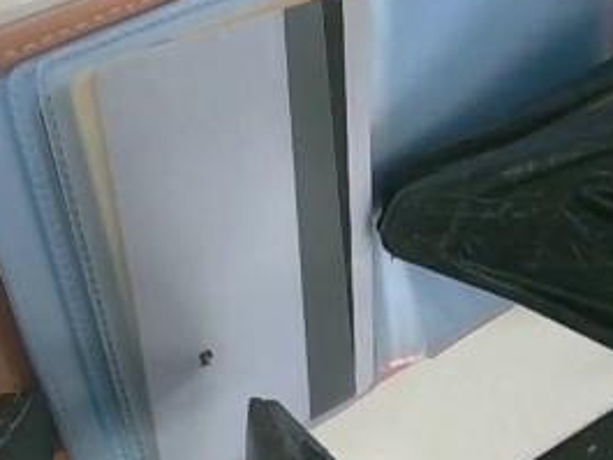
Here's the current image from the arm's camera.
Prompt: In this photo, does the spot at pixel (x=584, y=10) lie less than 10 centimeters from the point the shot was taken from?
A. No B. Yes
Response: A

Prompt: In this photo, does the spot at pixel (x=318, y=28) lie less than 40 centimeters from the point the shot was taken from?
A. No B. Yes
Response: B

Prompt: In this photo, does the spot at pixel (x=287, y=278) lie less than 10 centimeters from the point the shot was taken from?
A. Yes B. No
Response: B

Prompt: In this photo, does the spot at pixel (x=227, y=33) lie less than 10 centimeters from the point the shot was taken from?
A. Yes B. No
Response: B

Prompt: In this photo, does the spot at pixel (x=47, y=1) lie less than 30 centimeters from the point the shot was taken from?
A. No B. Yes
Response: B

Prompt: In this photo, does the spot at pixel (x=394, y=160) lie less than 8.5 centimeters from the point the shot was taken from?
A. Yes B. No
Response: B

